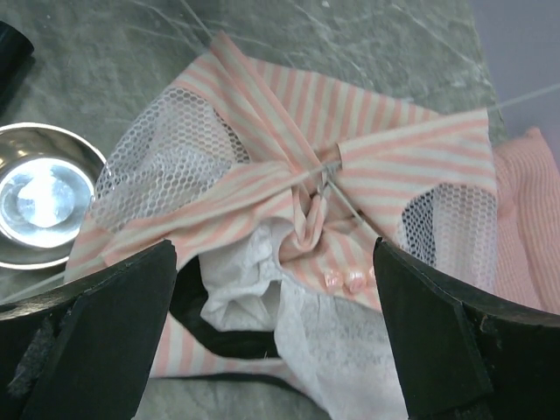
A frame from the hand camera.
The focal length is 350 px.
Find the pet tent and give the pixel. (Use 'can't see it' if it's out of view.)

288,176

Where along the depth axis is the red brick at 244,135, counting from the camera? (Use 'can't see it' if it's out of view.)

can't see it

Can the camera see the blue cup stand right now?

no

